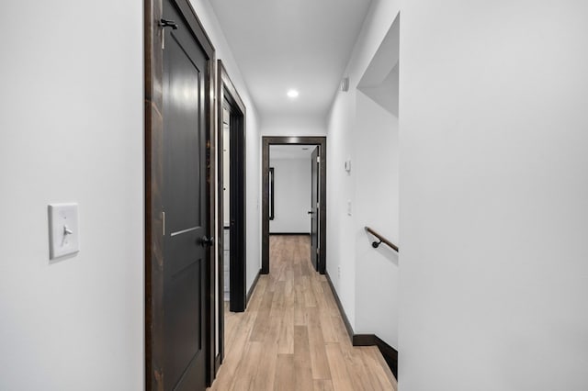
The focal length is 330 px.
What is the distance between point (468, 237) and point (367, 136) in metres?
1.78

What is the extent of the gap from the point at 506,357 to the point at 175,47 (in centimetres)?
162

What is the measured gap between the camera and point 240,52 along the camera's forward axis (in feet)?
9.37

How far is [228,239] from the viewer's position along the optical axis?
3.95 metres

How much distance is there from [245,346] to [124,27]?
2362 millimetres

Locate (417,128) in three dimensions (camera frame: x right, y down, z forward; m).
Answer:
(0.51, -0.28, 1.37)

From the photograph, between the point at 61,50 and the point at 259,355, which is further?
the point at 259,355

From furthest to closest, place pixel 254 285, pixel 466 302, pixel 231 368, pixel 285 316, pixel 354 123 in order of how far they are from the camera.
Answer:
pixel 254 285
pixel 285 316
pixel 354 123
pixel 231 368
pixel 466 302

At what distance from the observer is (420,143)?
4.39 ft

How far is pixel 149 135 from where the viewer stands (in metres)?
1.19

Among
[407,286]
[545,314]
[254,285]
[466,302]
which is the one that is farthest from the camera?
[254,285]

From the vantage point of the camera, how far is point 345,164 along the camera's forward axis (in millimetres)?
3150

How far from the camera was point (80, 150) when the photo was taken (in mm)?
826

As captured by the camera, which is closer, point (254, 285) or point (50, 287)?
point (50, 287)

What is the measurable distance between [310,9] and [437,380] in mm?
2136

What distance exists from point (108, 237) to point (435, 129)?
1.12 meters

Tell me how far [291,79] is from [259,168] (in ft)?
5.70

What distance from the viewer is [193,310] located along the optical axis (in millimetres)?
1812

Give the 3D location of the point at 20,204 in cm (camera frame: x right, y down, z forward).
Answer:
(-53, 2, 64)

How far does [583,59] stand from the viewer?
22.9 inches

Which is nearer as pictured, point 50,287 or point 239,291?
point 50,287

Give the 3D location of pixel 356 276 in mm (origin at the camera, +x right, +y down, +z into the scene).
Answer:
(500, 646, 2645)

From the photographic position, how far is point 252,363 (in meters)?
2.39
